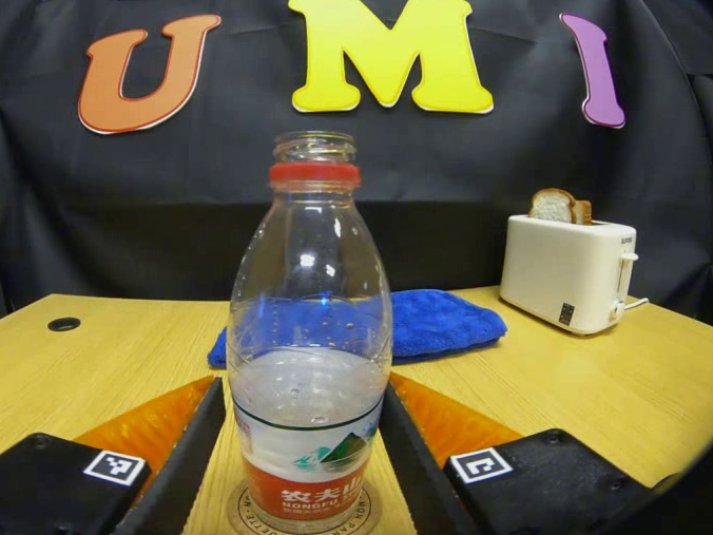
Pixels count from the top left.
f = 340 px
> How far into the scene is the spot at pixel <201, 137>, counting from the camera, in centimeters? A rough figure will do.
About 47 cm from the camera.
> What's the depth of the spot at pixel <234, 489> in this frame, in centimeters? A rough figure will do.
It's 16 cm away.
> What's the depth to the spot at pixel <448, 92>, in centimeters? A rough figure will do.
Approximately 49 cm.
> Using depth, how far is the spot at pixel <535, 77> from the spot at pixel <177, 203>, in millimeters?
Estimated: 715 mm.
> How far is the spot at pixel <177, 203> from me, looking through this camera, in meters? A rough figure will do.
Close to 0.48 m.
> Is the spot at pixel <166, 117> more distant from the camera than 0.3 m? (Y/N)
Y
